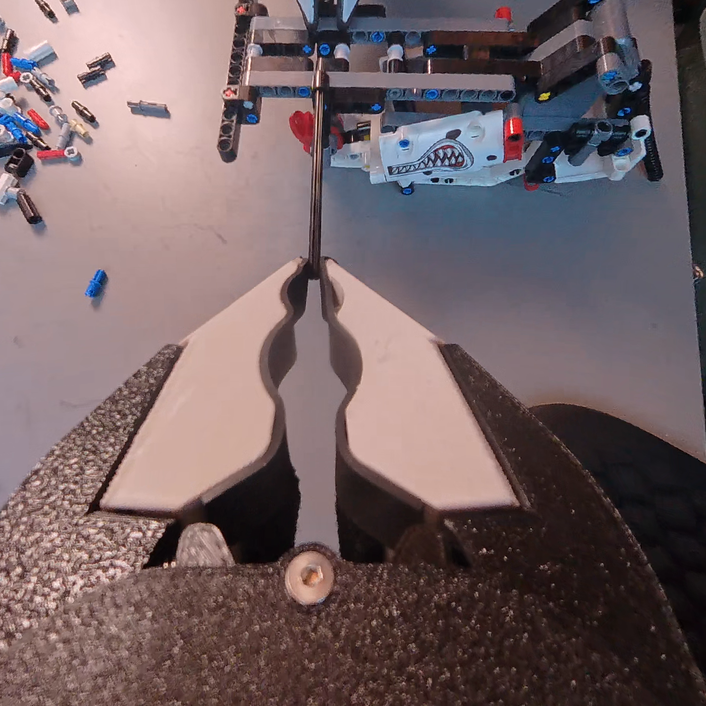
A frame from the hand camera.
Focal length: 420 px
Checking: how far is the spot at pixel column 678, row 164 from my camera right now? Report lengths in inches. roughly 10.3 inches
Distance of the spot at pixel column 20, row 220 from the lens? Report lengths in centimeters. roughly 21.7 centimeters
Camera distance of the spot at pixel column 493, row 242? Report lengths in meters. roughly 0.243 meters
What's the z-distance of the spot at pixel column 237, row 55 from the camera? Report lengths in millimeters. roughly 178 millimeters
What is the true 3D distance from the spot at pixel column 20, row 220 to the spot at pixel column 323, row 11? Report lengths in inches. roughly 7.7 inches
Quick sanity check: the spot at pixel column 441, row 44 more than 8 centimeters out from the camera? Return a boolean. true
